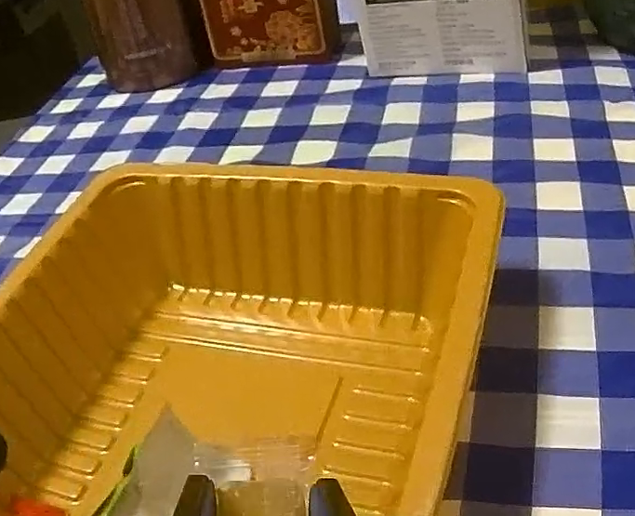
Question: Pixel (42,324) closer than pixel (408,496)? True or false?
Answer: False

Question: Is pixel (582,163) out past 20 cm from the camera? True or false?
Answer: True

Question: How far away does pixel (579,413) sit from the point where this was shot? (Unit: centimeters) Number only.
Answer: 27.2

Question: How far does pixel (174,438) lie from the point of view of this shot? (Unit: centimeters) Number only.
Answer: 27.2

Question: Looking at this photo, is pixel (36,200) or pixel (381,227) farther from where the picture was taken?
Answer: pixel (36,200)

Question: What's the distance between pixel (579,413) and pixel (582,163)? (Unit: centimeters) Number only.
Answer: 20.0

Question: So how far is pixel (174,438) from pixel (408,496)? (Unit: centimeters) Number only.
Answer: 11.8

